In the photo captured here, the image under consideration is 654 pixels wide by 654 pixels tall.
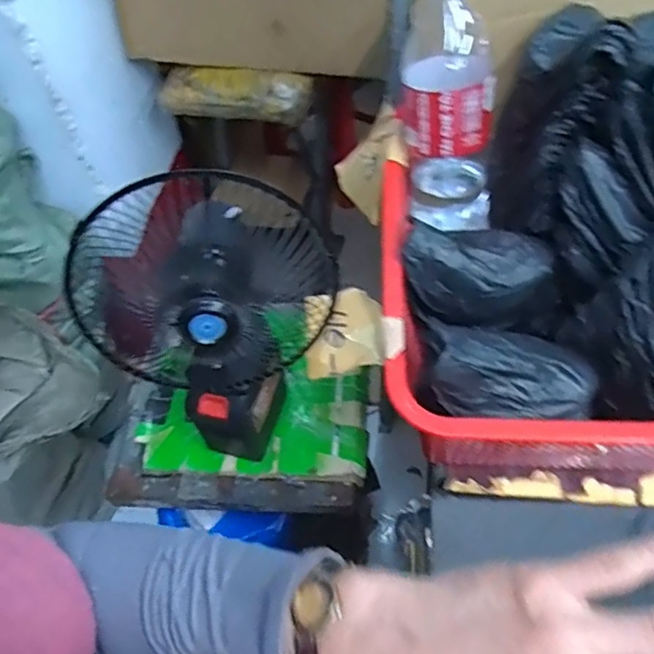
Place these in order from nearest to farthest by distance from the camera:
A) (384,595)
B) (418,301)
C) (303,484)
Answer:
(384,595) → (418,301) → (303,484)

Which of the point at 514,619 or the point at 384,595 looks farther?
the point at 384,595

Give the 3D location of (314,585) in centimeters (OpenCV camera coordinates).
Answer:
(-0.5, 10.8, 24.0)

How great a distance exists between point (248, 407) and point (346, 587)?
38.2cm

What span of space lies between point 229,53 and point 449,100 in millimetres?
727

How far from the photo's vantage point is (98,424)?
1.332 meters

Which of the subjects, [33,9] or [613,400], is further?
[33,9]

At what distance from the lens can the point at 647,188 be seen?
477 millimetres

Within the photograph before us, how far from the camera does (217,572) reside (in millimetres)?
266

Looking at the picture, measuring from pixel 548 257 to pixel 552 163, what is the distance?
0.094 meters

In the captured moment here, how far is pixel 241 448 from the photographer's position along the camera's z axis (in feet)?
2.228

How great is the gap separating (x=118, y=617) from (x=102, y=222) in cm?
26.5

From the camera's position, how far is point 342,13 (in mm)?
1131

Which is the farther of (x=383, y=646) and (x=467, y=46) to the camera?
(x=467, y=46)

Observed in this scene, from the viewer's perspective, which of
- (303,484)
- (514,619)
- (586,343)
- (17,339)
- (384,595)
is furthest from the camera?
(17,339)

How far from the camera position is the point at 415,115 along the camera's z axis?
608 millimetres

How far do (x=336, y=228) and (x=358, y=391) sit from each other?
113.7cm

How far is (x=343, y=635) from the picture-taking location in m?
0.224

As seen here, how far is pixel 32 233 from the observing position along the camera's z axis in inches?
40.23

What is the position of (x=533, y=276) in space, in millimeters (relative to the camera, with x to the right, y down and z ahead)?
(191, -46, 530)

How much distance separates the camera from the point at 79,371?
1030 millimetres

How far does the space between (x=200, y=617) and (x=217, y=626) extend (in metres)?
0.011

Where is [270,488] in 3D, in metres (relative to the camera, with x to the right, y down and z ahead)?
(-0.068, 0.194, 0.690)
